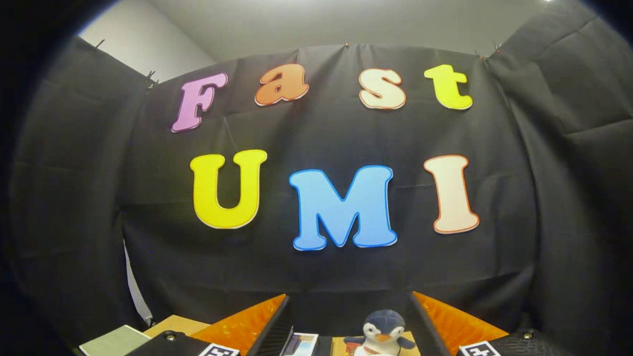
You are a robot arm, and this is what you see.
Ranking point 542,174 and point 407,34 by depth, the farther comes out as point 407,34.
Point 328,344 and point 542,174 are one hundred centimetres apart.
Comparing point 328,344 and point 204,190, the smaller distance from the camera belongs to point 328,344.
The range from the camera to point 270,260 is sixty-nine centimetres.
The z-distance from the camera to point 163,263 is seventy-two centimetres.
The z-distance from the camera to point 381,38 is one hundred thirty-two centimetres.
